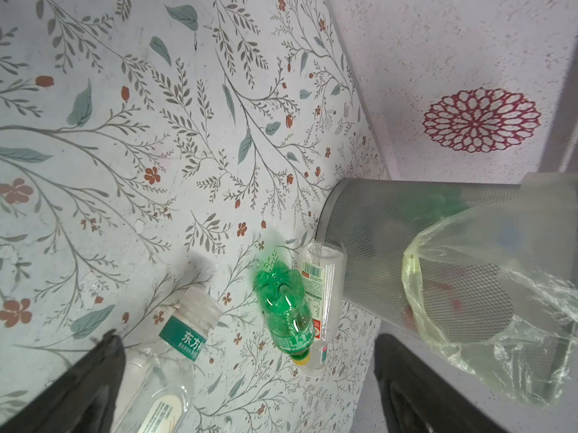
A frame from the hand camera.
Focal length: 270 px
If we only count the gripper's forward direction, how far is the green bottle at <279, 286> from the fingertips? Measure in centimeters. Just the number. 18.0
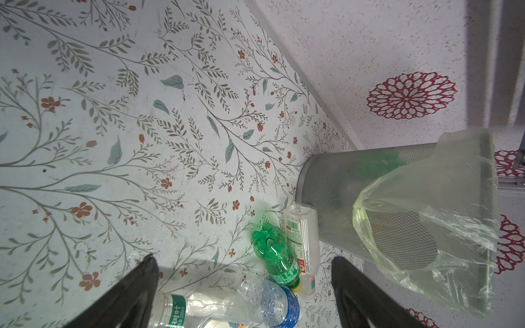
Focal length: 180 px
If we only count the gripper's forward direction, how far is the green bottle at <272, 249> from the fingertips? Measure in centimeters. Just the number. 16.1
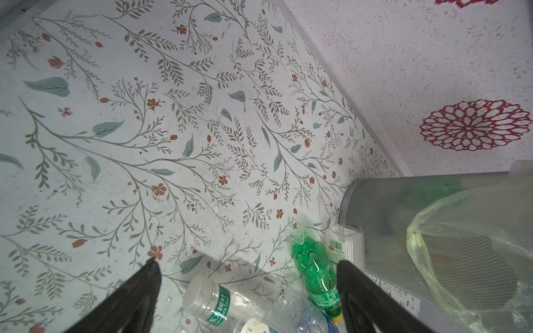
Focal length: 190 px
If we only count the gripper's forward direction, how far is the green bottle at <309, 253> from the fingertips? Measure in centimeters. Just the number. 15.9
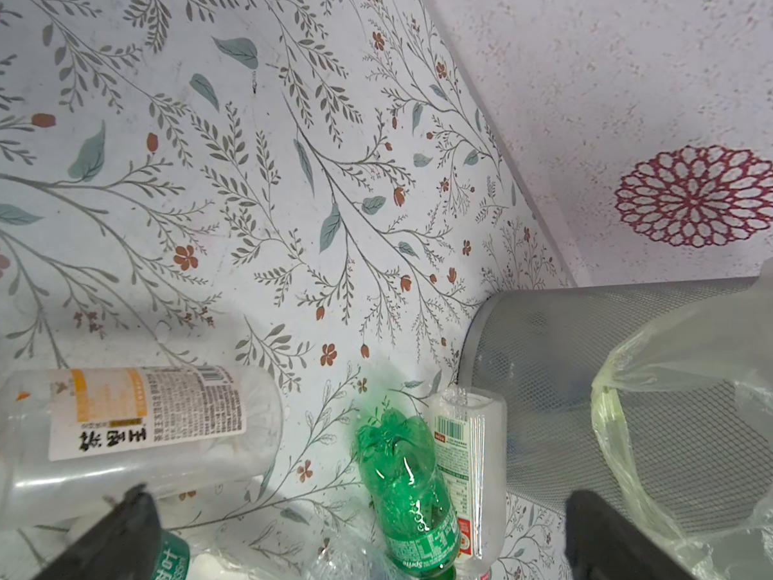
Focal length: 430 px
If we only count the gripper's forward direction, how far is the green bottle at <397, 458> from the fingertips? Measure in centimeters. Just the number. 16.2
